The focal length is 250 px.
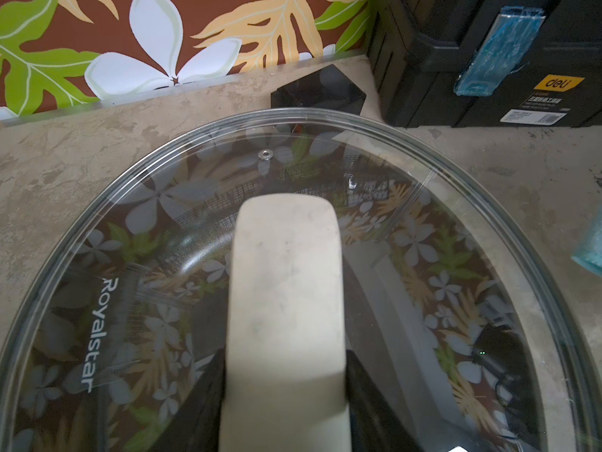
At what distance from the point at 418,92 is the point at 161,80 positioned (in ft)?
1.22

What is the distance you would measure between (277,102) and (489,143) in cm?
30.0

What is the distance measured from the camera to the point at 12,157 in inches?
11.55

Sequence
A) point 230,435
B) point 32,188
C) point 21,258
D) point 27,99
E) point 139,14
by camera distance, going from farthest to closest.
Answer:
point 27,99 → point 139,14 → point 32,188 → point 21,258 → point 230,435

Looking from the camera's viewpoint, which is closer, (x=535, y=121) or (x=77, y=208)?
(x=77, y=208)

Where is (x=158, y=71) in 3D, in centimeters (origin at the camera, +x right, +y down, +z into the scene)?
(-21.6, -22.0, 37.0)

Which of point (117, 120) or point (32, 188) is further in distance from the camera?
point (117, 120)

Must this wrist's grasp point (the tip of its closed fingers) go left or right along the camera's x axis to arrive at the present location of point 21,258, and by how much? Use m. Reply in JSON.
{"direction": "left", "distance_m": 0.285}

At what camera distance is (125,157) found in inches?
12.06

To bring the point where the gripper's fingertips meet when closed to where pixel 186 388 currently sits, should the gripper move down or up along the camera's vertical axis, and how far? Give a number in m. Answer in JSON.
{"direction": "down", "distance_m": 0.052}

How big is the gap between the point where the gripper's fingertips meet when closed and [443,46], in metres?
0.30

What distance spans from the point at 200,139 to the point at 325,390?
178mm

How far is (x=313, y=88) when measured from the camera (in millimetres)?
317

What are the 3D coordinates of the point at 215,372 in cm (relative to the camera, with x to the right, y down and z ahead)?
(-2.8, 4.5, 8.2)

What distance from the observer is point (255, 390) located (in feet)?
0.26

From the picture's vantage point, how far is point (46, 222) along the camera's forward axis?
0.26 meters

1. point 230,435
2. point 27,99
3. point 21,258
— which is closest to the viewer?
point 230,435

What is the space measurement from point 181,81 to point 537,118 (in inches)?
20.59

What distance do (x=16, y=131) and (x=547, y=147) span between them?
2.366 feet

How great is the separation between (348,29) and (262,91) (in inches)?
7.63

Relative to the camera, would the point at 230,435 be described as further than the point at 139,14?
No

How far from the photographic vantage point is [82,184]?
28.7 centimetres

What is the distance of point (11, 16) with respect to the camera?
0.26m

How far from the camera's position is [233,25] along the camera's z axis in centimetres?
35.9

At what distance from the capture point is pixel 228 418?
76 mm

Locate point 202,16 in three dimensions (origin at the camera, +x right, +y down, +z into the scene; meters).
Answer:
(-0.136, -0.270, 0.336)

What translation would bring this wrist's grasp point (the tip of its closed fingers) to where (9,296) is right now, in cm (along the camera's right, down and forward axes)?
(-27.9, 1.5, 13.6)
